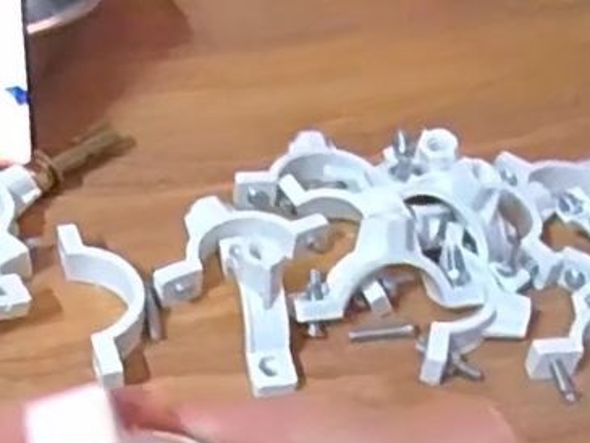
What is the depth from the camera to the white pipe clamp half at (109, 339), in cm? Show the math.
Edge pixels: (71, 223), (121, 386)
Physical span across the view ≈ 7.3 cm
Apparent span = √((121 - 71)² + (386 - 223)²) = 170 px
Focal length ≈ 950 px
Depth = focal length × physical span / apparent span = 950 × 7.3 / 170 = 40.8 cm
